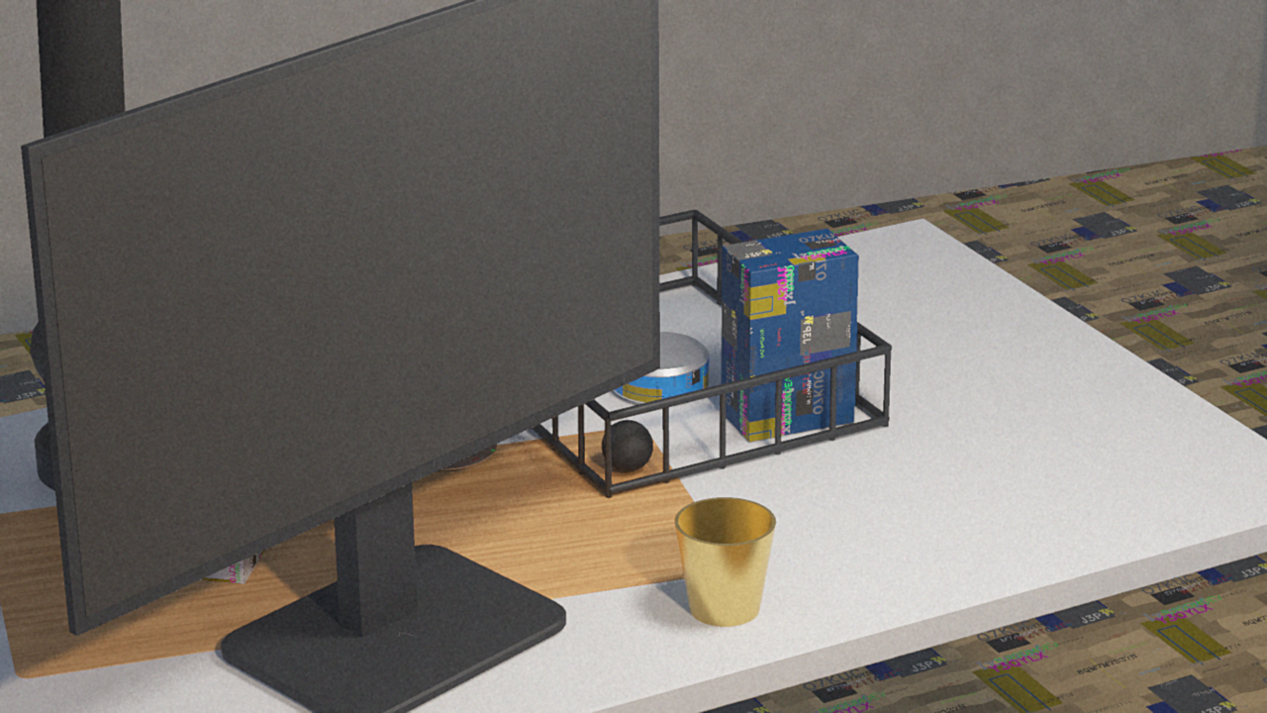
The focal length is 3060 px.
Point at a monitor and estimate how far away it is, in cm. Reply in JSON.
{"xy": [344, 322], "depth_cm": 212.6}
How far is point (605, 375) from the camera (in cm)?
234.9
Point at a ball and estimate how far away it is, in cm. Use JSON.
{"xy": [630, 446], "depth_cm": 248.1}
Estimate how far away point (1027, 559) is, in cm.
237.3
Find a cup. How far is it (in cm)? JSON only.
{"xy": [725, 558], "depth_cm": 224.6}
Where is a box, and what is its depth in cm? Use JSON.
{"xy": [788, 328], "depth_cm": 252.1}
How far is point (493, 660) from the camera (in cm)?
222.5
